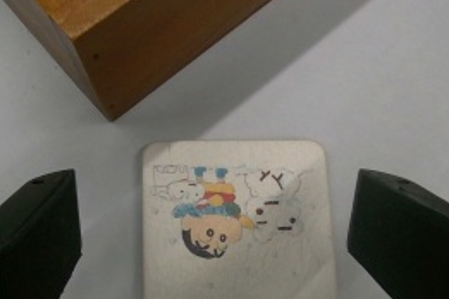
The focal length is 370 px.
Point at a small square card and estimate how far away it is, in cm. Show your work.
Position in the image: (239, 262)
Opposite edges: (146, 239), (331, 232)
Size in the image = sqrt((331 - 146)^2 + (239 - 232)^2) = 185 px
Real size ≈ 5.7 cm
Distance = focal length * real size / size in the image = 370 * 5.7 / 185 = 11.4 cm
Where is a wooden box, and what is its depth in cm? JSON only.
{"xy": [123, 31], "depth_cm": 8.3}
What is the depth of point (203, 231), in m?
0.11
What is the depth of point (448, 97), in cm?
13.0
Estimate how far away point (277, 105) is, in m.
0.13
